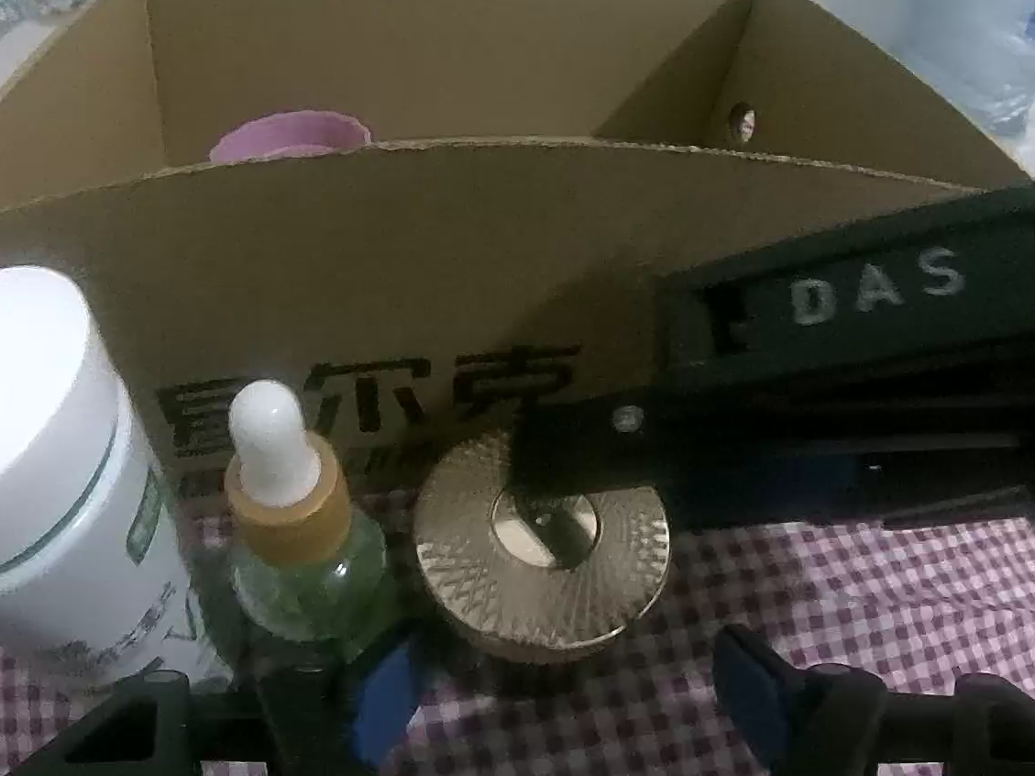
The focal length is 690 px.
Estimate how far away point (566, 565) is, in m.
0.139
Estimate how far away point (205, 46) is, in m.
0.226
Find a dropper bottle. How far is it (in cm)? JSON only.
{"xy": [307, 567], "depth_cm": 10.9}
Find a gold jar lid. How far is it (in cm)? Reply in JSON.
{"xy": [536, 583], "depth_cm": 13.6}
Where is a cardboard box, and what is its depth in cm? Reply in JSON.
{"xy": [552, 99], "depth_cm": 30.4}
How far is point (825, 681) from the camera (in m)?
0.098
